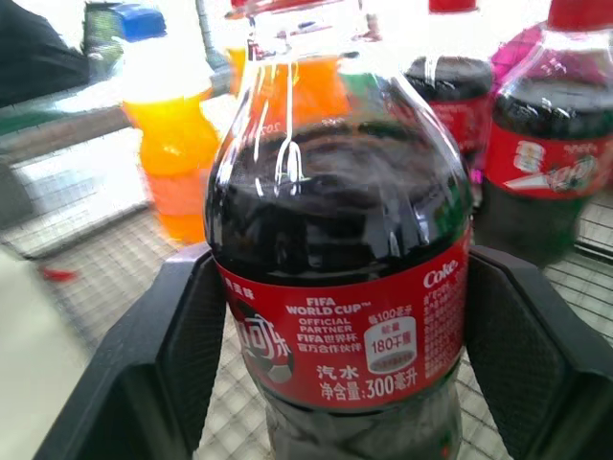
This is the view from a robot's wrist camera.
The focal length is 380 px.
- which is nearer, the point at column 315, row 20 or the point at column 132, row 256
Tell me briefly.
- The point at column 315, row 20 sits closer.
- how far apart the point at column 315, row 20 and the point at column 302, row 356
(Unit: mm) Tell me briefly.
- They're about 63 millimetres apart.
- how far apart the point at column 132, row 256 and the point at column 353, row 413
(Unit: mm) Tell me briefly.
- They're about 260 millimetres apart.
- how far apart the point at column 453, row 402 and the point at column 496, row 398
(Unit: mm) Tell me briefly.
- ~21 millimetres
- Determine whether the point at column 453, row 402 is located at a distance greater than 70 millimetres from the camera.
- yes
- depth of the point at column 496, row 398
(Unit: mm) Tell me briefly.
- Depth: 74 millimetres.
